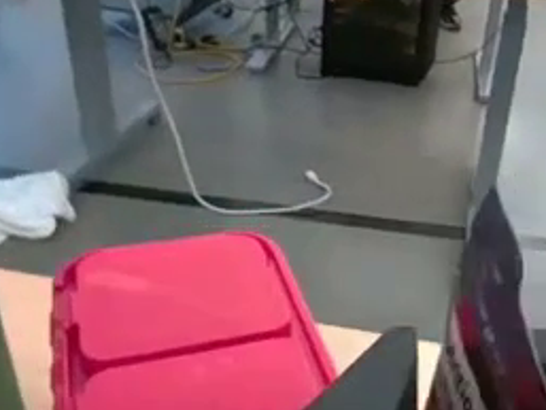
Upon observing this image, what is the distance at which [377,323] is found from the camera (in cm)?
168.9

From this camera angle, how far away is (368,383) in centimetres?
8.2

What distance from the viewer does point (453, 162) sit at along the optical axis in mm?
2470

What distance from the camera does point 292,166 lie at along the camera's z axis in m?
2.41

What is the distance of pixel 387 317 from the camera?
171.3 cm

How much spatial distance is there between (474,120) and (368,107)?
44.7 cm

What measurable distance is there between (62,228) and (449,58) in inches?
84.36

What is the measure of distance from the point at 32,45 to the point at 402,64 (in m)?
1.59

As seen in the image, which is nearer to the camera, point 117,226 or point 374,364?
point 374,364

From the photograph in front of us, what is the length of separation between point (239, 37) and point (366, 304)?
6.660ft

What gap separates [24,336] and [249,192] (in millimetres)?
2001

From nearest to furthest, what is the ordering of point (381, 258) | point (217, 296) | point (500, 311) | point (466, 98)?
1. point (500, 311)
2. point (217, 296)
3. point (381, 258)
4. point (466, 98)

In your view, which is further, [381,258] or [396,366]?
[381,258]

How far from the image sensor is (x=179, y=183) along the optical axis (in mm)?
2289

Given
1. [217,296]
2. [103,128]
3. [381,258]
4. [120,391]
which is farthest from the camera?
[103,128]

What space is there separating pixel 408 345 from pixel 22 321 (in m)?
0.20

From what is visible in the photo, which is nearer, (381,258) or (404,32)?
(381,258)

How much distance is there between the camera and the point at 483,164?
199.4 cm

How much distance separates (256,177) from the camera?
234.2 centimetres

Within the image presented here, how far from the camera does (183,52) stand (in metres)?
3.32

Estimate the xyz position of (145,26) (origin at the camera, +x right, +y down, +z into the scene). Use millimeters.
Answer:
(-545, -796, 3302)

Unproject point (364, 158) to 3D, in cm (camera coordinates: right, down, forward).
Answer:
(33.7, -16.7, 248.5)

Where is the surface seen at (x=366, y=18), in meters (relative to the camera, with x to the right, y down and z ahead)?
(0.419, -0.815, 3.030)
